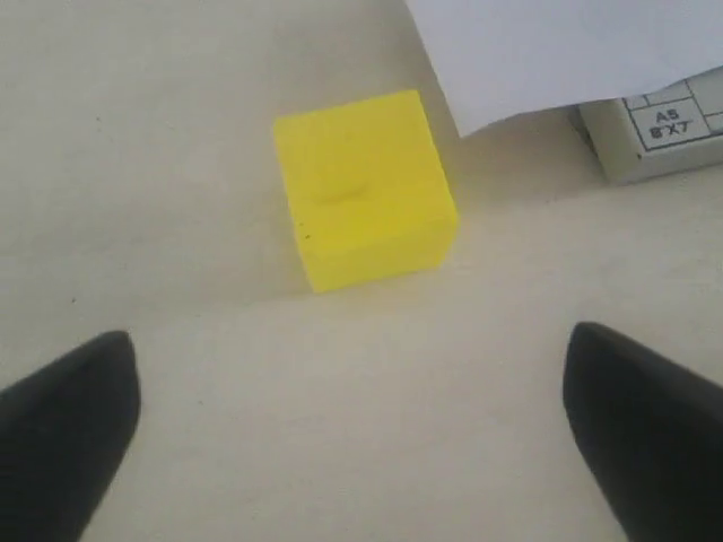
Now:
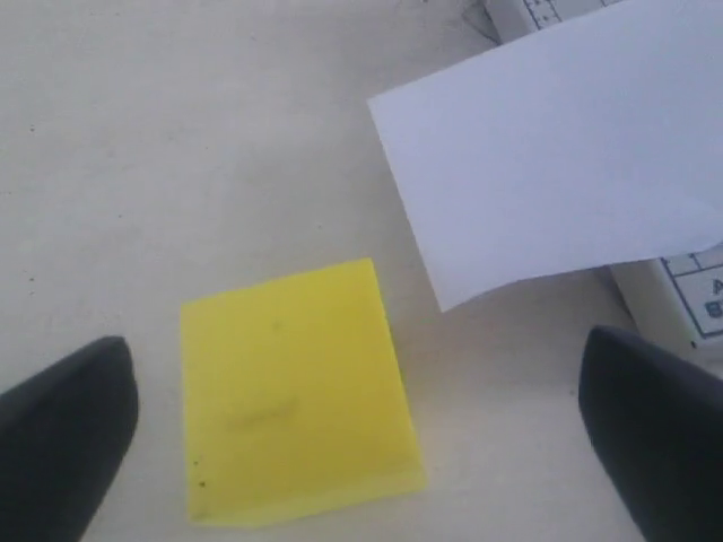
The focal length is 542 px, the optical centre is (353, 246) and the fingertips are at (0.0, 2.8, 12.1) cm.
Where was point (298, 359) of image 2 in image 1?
[367, 159]
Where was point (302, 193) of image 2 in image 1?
[332, 54]
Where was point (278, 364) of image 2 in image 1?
[352, 162]
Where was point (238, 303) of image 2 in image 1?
[318, 121]
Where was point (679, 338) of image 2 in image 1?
[630, 155]
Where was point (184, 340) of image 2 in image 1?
[280, 146]
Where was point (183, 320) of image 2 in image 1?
[278, 132]
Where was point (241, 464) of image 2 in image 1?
[333, 224]
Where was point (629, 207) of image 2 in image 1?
[602, 59]
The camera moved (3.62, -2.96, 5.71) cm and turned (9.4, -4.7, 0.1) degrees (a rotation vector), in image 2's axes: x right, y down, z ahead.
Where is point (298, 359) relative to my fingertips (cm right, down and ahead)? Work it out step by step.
Match in image 1: (367, 159)
Lens distortion: small
Without the rotation = (367, 159) rotated by (-9.4, 4.7, -0.1) degrees = (411, 248)
Disparity in x = 411 - 298 = 113 px
Pixels from centre = 411 - 353 = 58 px
Depth = (focal length · move right - pixels from centre · move ahead) / disparity = (542 · 3.62 - 58 · 5.71) / 113 = (1962.04 - 331.18) / 113 = 1630.86 / 113 = 14.4 cm
Right of the camera = (x - centre x) · depth / focal length = (298 - 353) · 14.4 / 542 = -1.5 cm
Down from the camera = (y - centre y) · depth / focal length = (359 - 246) · 14.4 / 542 = 3.0 cm
Offset = (right, down, depth) - fingertips = (-1.5, 3.0, 14.4) - (0.0, 2.8, 12.1) = (-1.5, 0.2, 2.3) cm
Between the fingers? no
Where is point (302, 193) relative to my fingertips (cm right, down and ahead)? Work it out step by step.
Match in image 1: (332, 54)
Lens distortion: small
Without the rotation = (332, 54) rotated by (-9.4, 4.7, -0.1) degrees = (376, 149)
Disparity in x = 376 - 302 = 74 px
Pixels from centre = 376 - 353 = 23 px
Depth = (focal length · move right - pixels from centre · move ahead) / disparity = (542 · 3.62 - 23 · 5.71) / 74 = (1962.04 - 131.33) / 74 = 1830.71 / 74 = 24.7 cm
Right of the camera = (x - centre x) · depth / focal length = (302 - 353) · 24.7 / 542 = -2.3 cm
Down from the camera = (y - centre y) · depth / focal length = (193 - 246) · 24.7 / 542 = -2.4 cm
Offset = (right, down, depth) - fingertips = (-2.3, -2.4, 24.7) - (0.0, 2.8, 12.1) = (-2.3, -5.2, 12.6) cm
Between the fingers? no
